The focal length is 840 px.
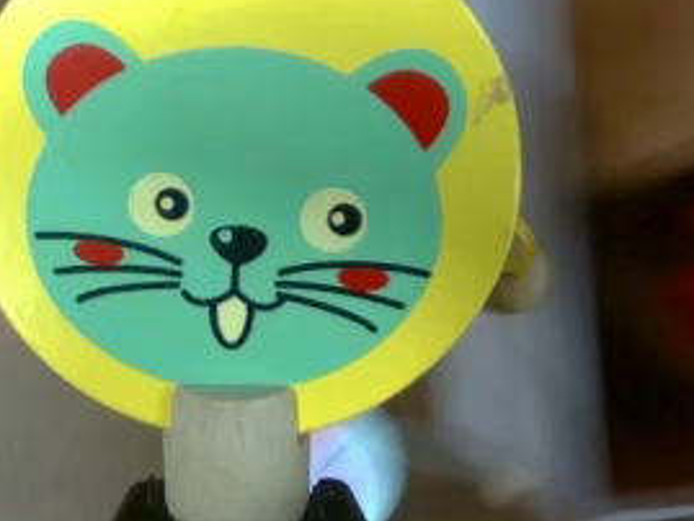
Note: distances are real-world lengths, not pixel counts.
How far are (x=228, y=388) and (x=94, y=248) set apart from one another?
1.9cm

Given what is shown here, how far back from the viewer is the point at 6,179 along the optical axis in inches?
3.03

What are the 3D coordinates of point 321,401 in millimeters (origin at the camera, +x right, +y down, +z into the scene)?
(-3, 14, 85)

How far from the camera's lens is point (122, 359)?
82 mm

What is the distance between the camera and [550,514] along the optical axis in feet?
0.911

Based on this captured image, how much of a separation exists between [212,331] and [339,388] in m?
0.014

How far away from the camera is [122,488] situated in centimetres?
25.7

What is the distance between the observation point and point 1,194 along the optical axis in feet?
0.254

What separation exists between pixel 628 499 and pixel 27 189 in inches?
9.79

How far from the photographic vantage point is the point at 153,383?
8.3cm

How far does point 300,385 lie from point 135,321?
0.057 ft

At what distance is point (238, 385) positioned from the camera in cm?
8.2

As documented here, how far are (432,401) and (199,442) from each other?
7.72 inches

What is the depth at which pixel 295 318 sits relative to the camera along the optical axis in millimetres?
81

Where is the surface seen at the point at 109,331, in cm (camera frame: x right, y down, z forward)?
(-2.4, 0.7, 8.1)

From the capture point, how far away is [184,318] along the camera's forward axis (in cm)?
8.0

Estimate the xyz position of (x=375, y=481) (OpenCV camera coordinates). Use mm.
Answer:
(8, 68, 264)
